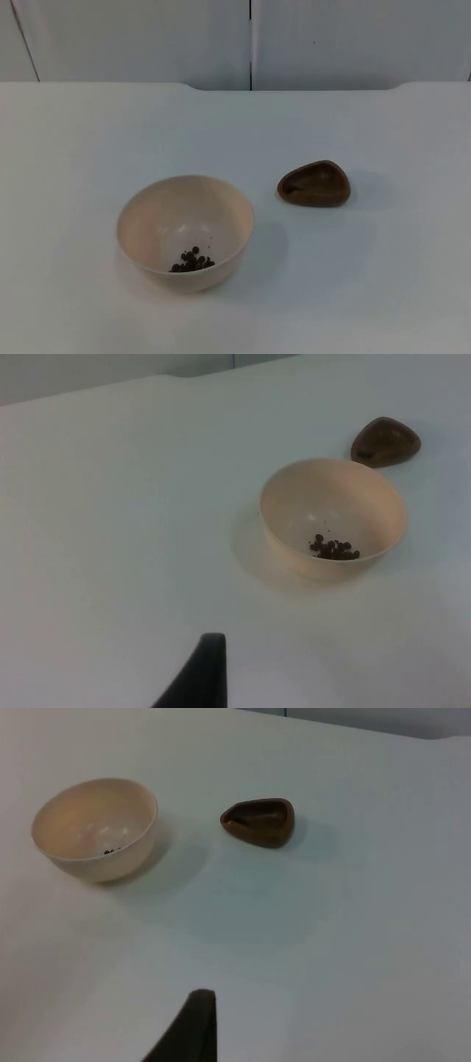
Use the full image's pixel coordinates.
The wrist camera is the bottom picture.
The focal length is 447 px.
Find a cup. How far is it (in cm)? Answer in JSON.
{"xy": [259, 822], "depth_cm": 57.6}
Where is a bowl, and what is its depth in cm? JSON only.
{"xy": [96, 829], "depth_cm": 58.9}
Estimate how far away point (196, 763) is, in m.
0.698
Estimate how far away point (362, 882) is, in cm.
51.2
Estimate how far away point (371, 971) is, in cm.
43.7
